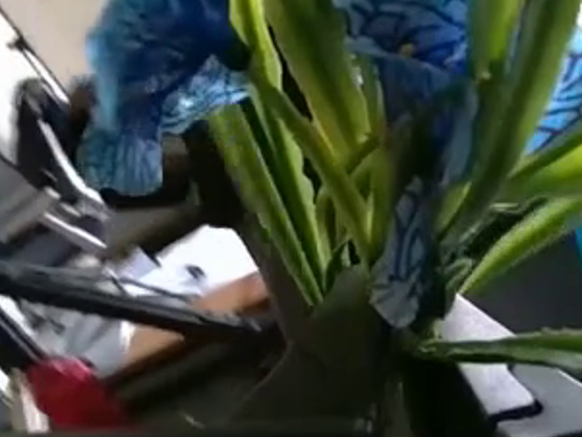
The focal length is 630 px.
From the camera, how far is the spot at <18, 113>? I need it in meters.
2.556 m
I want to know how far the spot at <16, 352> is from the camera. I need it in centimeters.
67.3 cm
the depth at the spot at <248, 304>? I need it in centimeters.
73.6 cm
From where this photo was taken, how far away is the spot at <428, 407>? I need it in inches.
3.2 in
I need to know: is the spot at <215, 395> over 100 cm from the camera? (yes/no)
no
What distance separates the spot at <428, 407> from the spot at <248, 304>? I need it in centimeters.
66.1 cm
